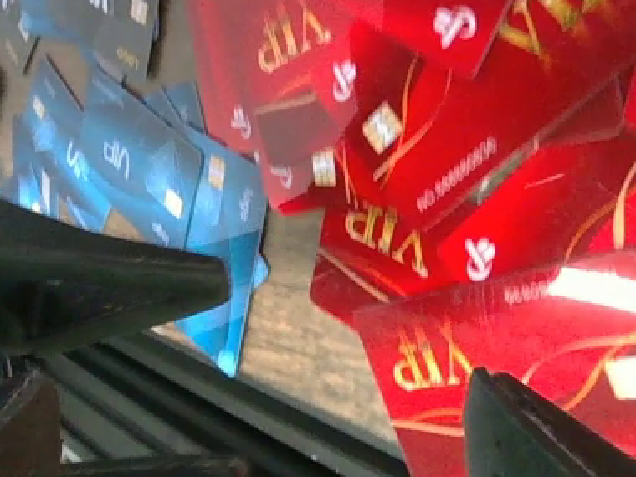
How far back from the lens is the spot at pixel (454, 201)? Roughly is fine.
0.17 metres.
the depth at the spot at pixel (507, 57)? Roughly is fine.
0.15 metres.
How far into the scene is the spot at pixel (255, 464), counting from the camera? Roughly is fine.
0.27 metres.
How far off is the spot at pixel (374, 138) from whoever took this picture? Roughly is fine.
0.18 metres.
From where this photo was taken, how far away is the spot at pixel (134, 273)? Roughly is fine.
0.15 metres.
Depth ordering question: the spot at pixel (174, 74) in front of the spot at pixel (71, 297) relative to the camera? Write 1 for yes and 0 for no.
0
